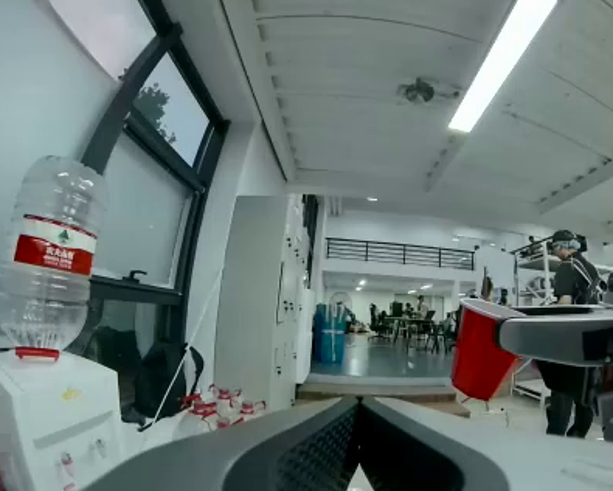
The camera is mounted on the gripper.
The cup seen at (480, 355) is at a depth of 5.3 in.
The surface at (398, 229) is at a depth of 151.8 in.
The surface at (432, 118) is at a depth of 73.9 in.
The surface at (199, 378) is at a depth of 49.5 in.
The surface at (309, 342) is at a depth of 95.5 in.
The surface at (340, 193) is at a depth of 115.5 in.
